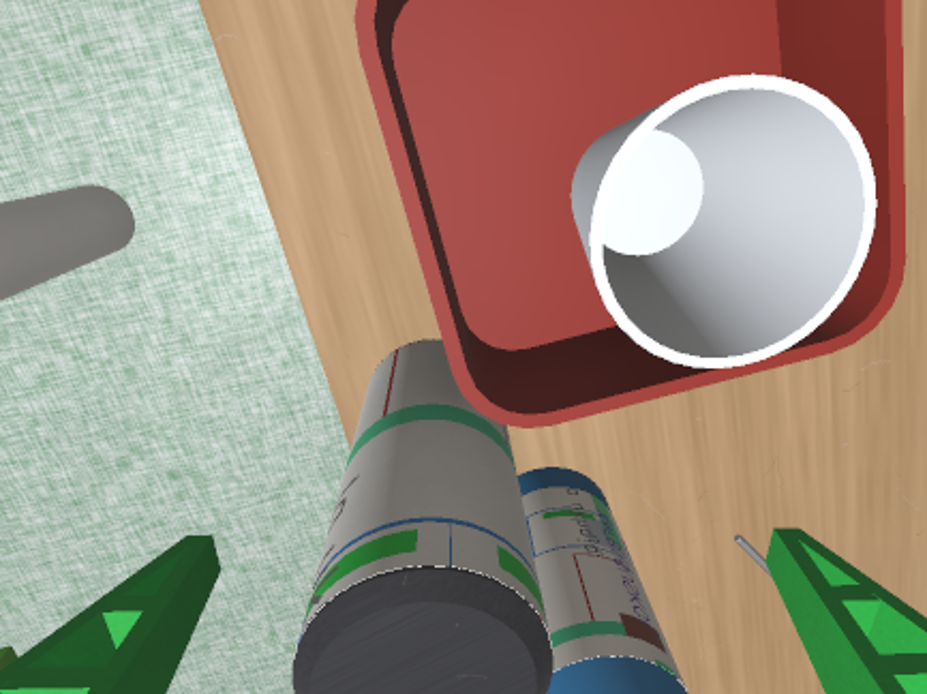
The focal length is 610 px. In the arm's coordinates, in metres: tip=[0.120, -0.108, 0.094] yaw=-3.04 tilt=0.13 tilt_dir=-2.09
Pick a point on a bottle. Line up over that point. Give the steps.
Bottle: pixel (604, 684)
Going straight down, the gripper lands at: (467, 314)
Gap right in the image ≈ 0.032 m
Gap up in the image ≈ -0.072 m
Image right, in the arm's axes = (cos(yaw), sin(yaw)) = (cos(-3.04), sin(-3.04)) = (-0.995, -0.101)
Image up, in the arm's axes = (-sin(yaw), cos(yaw)) = (0.101, -0.995)
Move = gap right × image right + gap up × image up = 0.032 × (-0.995, -0.101) + (-0.072) × (0.101, -0.995) = (-0.039, 0.068) m
Goal = tip + move = (0.120, -0.108) + (-0.039, 0.068) = (0.081, -0.040) m
Distance to move = √((-0.039)² + 0.068²) = 0.078 m
Lined up to begin with (within 0.02 m)? 0.078 ≥ 0.02, so no
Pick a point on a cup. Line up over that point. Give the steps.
Cup: pixel (726, 219)
Going straight down, the gripper lands at: (467, 314)
Gap right in the image ≈ 0.089 m
Gap up in the image ≈ 0.038 m
Image right, in the arm's axes = (cos(yaw), sin(yaw)) = (cos(-3.04), sin(-3.04)) = (-0.995, -0.101)
Image up, in the arm's axes = (-sin(yaw), cos(yaw)) = (0.101, -0.995)
Move = gap right × image right + gap up × image up = 0.089 × (-0.995, -0.101) + 0.038 × (0.101, -0.995) = (-0.085, -0.047) m
Goal = tip + move = (0.120, -0.108) + (-0.085, -0.047) = (0.035, -0.155) m
Distance to move = √((-0.085)² + (-0.047)²) = 0.097 m
Lined up to begin with (within 0.02 m)? 0.097 ≥ 0.02, so no
